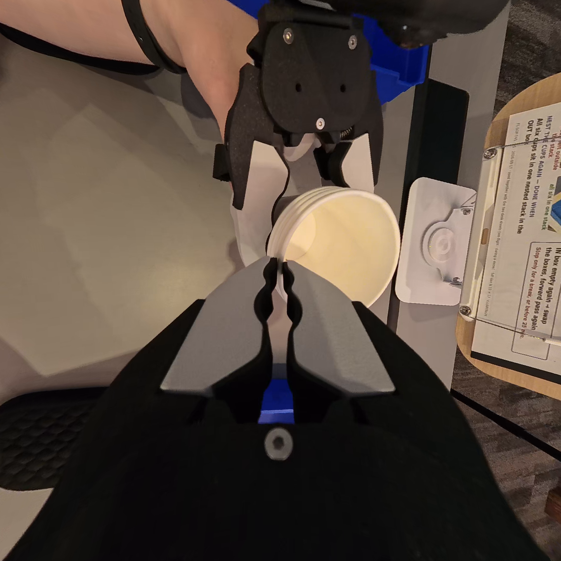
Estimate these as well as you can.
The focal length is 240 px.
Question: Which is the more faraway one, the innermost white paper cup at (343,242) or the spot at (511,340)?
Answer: the spot at (511,340)

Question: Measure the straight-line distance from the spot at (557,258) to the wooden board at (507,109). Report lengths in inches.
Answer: about 7.3 inches

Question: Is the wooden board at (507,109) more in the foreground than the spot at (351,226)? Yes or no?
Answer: no

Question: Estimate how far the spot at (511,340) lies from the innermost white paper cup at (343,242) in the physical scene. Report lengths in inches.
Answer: about 10.0 inches

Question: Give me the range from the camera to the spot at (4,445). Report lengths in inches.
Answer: about 11.3 inches

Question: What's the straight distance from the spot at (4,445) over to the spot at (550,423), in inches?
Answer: about 116.8 inches

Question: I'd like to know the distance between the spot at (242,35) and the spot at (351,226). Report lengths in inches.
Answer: about 5.5 inches

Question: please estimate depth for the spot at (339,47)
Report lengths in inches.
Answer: about 5.1 inches

